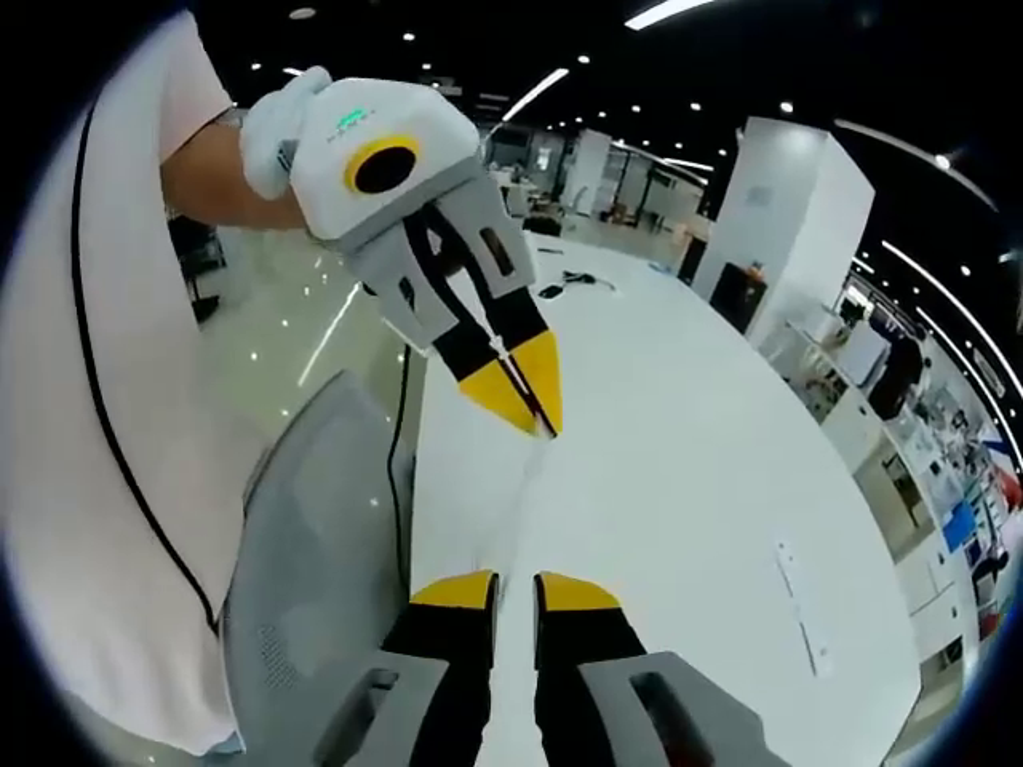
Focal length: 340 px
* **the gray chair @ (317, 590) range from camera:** 227 millimetres
